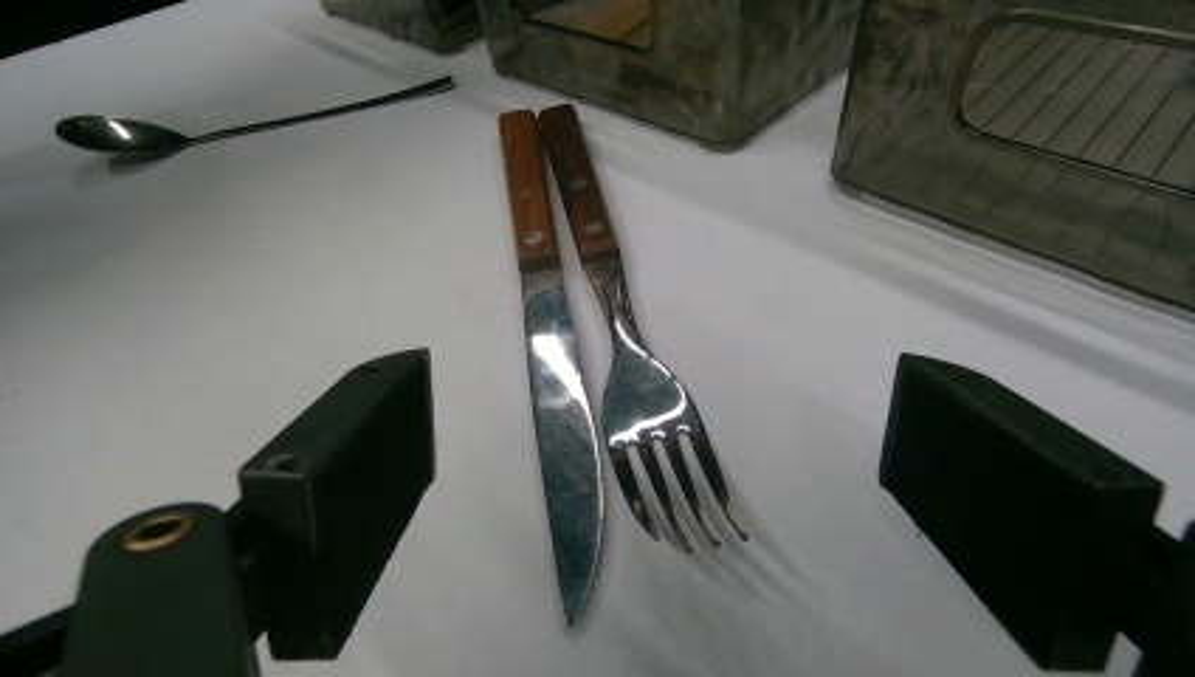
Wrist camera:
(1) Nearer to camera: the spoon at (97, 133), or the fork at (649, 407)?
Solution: The fork.
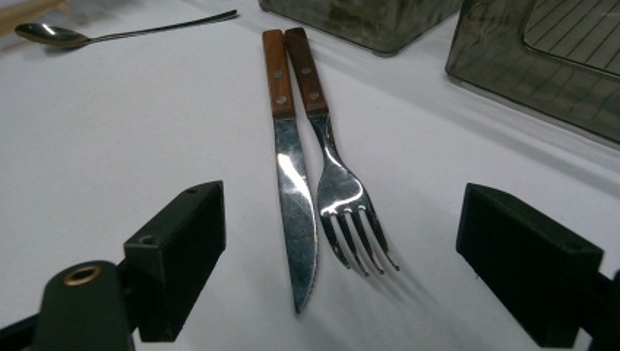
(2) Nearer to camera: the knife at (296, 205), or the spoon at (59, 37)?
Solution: The knife.
